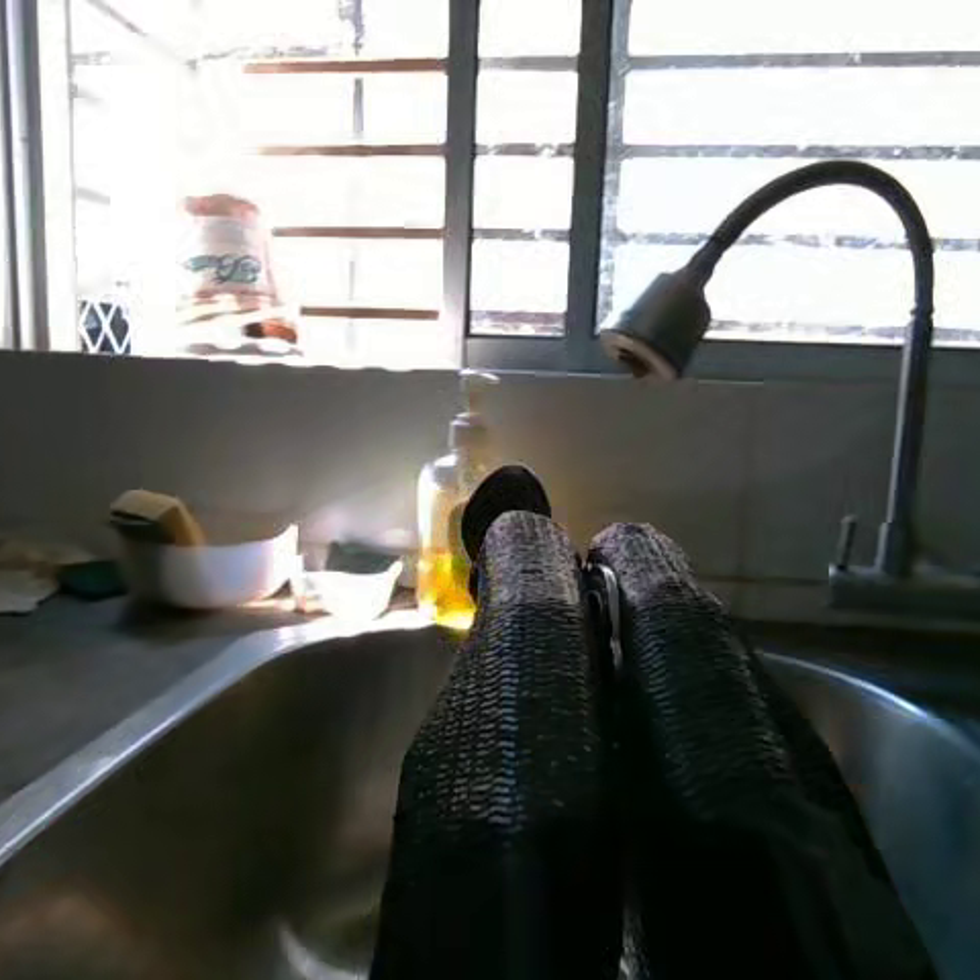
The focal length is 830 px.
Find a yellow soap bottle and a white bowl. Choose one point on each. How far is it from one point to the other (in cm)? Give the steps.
Yellow soap bottle: at (446, 484), depth ≈ 64.0 cm
White bowl: at (190, 576), depth ≈ 62.0 cm
Difference in the image plane ≈ 20.3 cm
Depth difference = 64.0 - 62.0 = 2.0 cm
Distance = √(difference in the image plane² + depth difference²) = √(20.3² + 2.0²) = 20.4 cm
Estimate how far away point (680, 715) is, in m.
0.064
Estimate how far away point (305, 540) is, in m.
0.731
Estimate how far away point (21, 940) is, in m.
0.322
